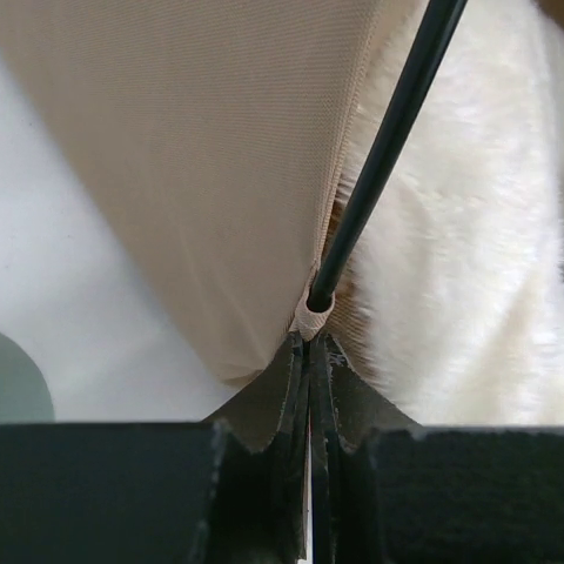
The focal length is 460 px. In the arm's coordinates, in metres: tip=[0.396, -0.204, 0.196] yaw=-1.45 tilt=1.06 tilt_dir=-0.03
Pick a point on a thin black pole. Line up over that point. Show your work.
Thin black pole: pixel (429, 38)
Spot straight below the gripper: (249, 351)
Offset right in the image ≈ 0.001 m
Offset up in the image ≈ 0.048 m
Image right, in the arm's axes = (cos(yaw), sin(yaw)) = (cos(-1.45), sin(-1.45)) = (0.121, -0.993)
Image up, in the arm's axes = (-sin(yaw), cos(yaw)) = (0.993, 0.121)
Move = offset right * image right + offset up * image up = 0.001 * (0.121, -0.993) + 0.048 * (0.993, 0.121) = (0.048, 0.005) m
Goal = tip + move = (0.396, -0.204) + (0.048, 0.005) = (0.444, -0.199) m
Length of the move = sqrt(0.048^2 + 0.005^2) = 0.048 m
Lined up before the move (within 0.02 m)? 0.048 >= 0.02, so no
